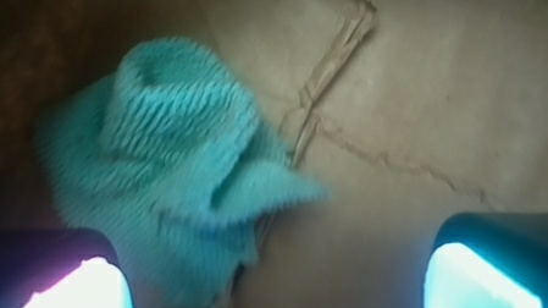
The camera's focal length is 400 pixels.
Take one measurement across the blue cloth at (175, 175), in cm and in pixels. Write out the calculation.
True span: about 7.8 cm
Opposite edges: (91, 84), (254, 261)
Span in pixels = sqrt((254 - 91)^2 + (261 - 84)^2) = 241 px
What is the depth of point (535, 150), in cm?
12.6
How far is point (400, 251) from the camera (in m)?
0.132
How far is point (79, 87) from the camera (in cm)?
14.8
